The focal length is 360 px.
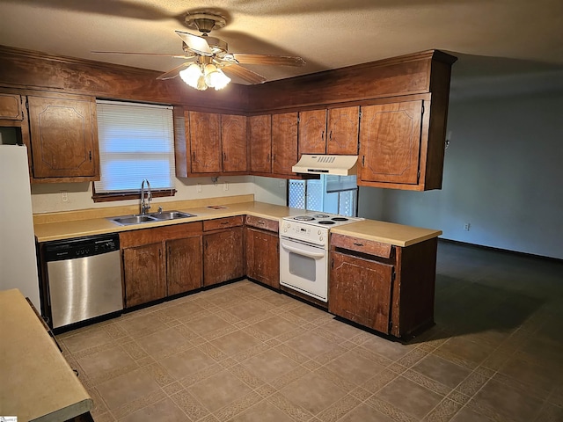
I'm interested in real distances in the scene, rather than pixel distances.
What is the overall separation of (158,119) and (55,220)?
1.56m

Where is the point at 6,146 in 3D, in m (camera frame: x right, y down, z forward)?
(-2.02, -0.48, 2.68)

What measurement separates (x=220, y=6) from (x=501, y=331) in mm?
3541

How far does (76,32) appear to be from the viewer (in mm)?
2637

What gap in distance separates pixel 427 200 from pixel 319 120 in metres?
3.89

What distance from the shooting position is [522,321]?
11.7 ft

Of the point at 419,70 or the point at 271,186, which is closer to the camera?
the point at 419,70

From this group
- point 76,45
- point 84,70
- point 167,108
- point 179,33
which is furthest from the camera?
point 167,108

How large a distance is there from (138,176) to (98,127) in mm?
660

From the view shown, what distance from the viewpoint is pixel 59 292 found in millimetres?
3158

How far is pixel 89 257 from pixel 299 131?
101 inches

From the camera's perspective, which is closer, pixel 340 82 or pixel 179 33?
pixel 179 33

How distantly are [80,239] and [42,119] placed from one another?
45.5 inches

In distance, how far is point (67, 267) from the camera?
317cm

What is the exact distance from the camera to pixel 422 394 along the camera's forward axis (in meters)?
2.45

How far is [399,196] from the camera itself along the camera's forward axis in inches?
296

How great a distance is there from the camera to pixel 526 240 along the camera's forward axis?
18.9 feet

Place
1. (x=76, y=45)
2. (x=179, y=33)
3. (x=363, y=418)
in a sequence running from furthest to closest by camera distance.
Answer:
(x=76, y=45) > (x=363, y=418) > (x=179, y=33)

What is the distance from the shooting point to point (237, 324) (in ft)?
11.2

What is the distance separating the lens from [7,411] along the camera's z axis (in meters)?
1.04

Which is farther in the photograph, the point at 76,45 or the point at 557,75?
the point at 557,75

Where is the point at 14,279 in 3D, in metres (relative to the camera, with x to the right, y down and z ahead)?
(-2.03, 0.52, 2.77)

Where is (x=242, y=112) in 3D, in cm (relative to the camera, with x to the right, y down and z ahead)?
(-52, -130, 481)
